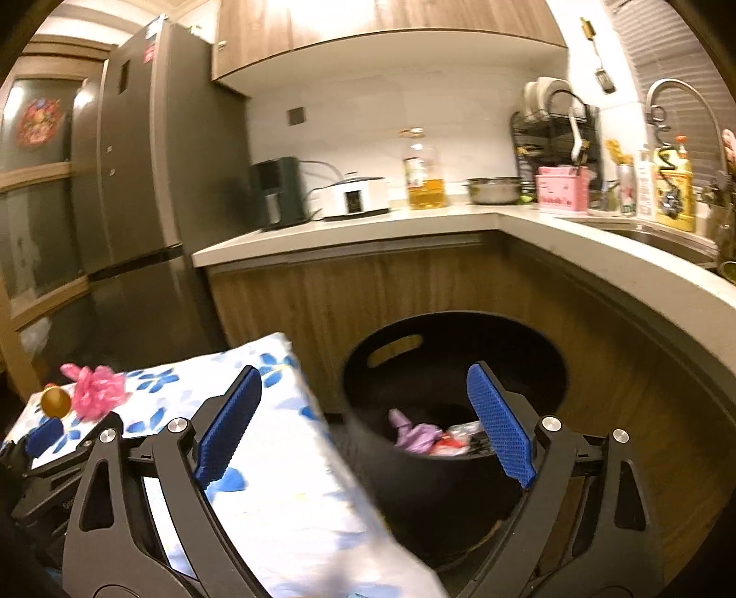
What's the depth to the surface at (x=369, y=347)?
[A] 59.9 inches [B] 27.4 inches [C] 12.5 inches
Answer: C
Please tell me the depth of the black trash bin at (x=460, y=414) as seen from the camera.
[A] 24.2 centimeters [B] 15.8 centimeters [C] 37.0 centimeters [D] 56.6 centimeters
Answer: C
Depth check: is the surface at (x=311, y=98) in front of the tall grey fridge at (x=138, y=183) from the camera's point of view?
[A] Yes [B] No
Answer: B
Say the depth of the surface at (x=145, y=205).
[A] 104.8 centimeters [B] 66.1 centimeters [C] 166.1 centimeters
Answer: B
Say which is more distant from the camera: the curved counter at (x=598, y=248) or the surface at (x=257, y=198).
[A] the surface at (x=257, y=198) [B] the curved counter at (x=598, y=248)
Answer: A
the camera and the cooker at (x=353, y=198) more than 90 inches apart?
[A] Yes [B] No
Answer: B
